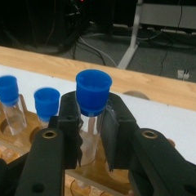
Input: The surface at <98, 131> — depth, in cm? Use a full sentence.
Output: The surface at <98, 131> sits 8.6cm from the camera.
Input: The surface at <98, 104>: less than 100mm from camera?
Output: yes
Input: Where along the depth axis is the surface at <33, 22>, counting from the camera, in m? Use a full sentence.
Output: The distance from the camera to the surface at <33, 22> is 1.353m.
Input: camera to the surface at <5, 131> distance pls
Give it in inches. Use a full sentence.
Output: Seen from the camera, the surface at <5, 131> lies at a depth of 5.4in.
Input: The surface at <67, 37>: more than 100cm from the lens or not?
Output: yes
